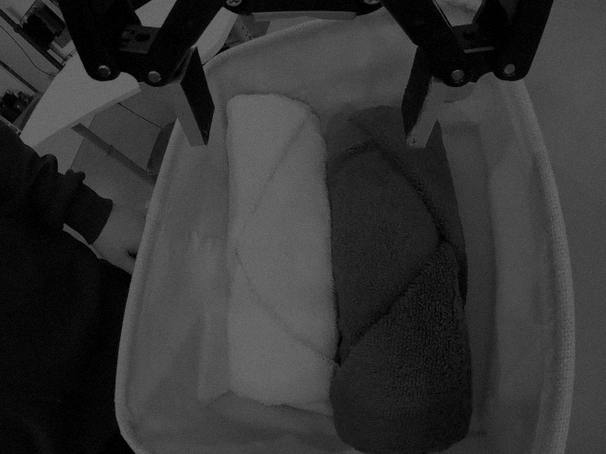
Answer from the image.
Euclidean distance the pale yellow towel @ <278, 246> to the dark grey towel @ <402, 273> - 8.1 centimetres
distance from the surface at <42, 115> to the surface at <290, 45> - 127.7 centimetres
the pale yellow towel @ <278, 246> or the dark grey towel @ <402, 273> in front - the dark grey towel
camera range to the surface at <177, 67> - 9.2 centimetres
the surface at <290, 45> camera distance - 23.3 centimetres
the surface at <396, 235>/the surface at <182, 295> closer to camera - the surface at <396, 235>
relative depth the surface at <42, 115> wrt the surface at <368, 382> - 84.8 centimetres
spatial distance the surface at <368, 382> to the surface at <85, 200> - 42.2 centimetres
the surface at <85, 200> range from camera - 40.1 centimetres
